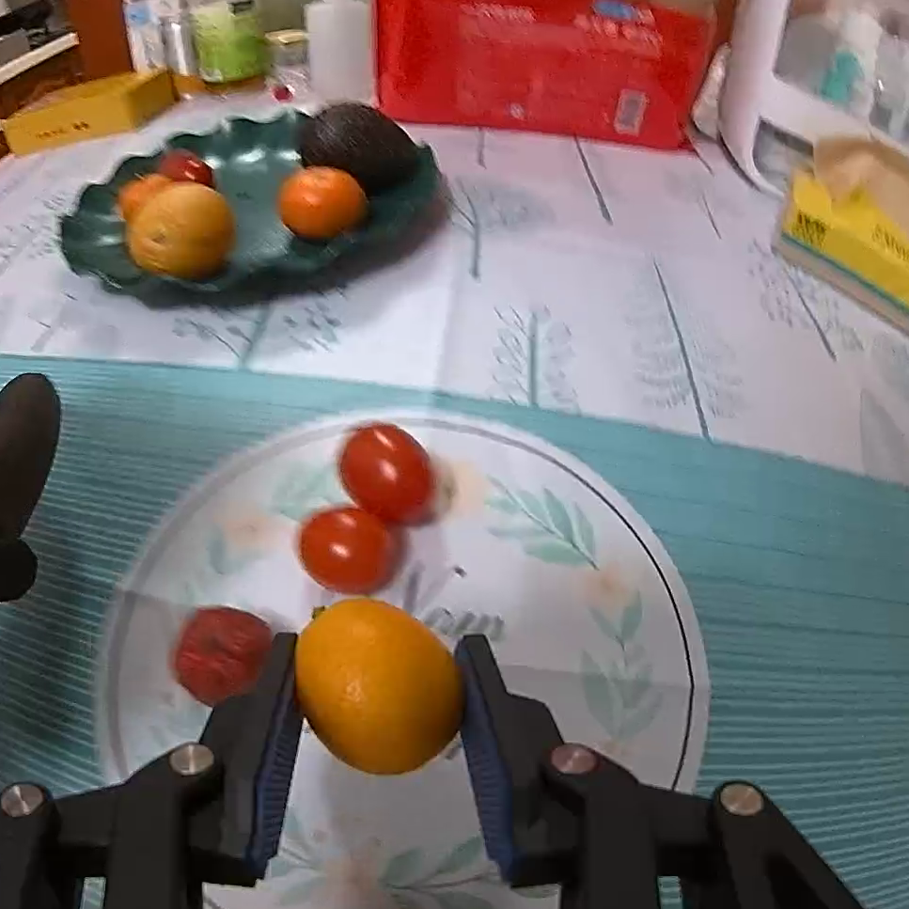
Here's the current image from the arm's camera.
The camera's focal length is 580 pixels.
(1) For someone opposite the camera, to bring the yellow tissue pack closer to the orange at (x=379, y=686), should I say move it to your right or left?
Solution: right
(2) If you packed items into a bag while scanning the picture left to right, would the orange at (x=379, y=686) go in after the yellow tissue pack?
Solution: no
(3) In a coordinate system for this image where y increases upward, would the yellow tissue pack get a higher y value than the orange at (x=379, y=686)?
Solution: yes
